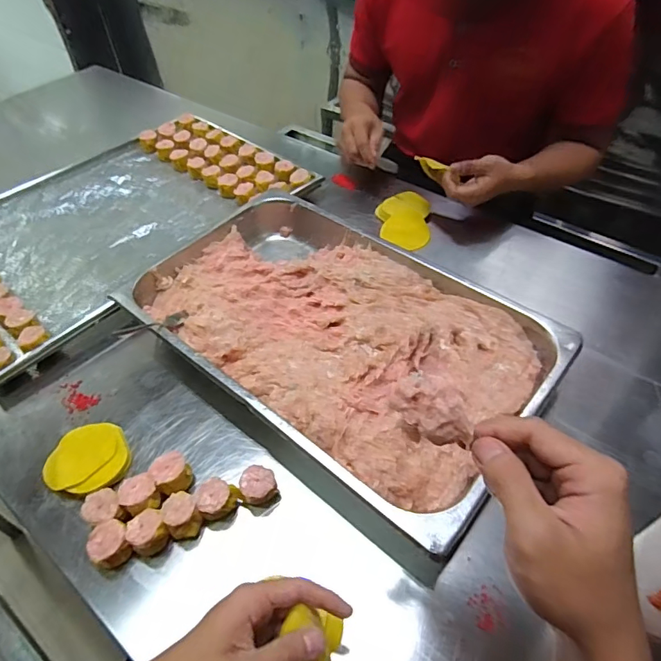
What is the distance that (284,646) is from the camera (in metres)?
0.337

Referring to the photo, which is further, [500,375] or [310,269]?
[310,269]

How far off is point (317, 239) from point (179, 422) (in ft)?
1.233

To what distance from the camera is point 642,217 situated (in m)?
1.686

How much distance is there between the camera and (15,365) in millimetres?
629

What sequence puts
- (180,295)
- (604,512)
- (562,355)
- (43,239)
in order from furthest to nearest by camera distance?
(43,239) > (180,295) > (562,355) > (604,512)

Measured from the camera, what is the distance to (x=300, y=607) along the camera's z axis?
0.372 meters

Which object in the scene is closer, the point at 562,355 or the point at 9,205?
the point at 562,355

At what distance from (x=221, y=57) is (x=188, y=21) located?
0.664 ft

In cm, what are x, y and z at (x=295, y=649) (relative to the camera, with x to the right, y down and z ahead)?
(-2.5, 22.6, 33.8)

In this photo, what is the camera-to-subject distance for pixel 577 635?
0.784 feet

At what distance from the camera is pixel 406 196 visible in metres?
0.872

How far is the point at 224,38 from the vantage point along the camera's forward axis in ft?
7.137

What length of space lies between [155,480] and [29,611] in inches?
42.39

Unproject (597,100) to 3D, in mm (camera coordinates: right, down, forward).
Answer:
(455, -392, 812)

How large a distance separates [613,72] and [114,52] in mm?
2236

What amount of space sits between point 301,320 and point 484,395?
260 millimetres

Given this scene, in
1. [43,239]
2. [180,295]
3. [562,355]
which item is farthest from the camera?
[43,239]

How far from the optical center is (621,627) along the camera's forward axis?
23.9 cm

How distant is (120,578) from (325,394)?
0.914 ft

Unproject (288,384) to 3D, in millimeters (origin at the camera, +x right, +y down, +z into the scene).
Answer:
(-49, 63, 557)

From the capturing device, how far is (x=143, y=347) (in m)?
0.677
